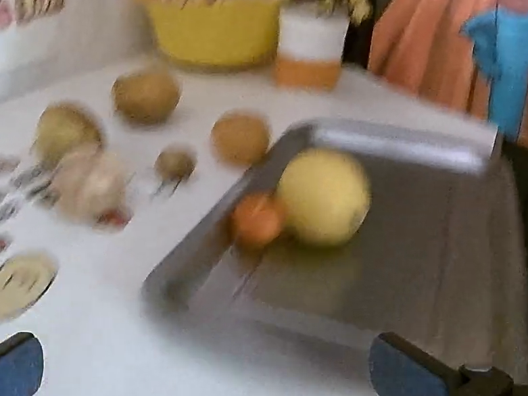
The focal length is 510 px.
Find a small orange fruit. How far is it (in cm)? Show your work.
Location: (257, 219)
Edge pixels: (233, 242), (277, 202)
Size in pixels = √((277 − 233)² + (242 − 202)²) = 59 px
Actual size ≈ 3.8 cm
Distance from the camera = focal length × actual size / size in pixels = 510 × 3.8 / 59 = 32.8 cm
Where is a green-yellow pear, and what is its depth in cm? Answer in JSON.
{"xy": [65, 132], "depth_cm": 35.9}
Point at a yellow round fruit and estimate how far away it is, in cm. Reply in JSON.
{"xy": [324, 196], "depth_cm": 29.7}
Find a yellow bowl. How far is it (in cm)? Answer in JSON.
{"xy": [213, 34], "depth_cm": 57.7}
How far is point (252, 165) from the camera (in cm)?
41.5
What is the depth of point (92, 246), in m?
0.316
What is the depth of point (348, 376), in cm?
22.2
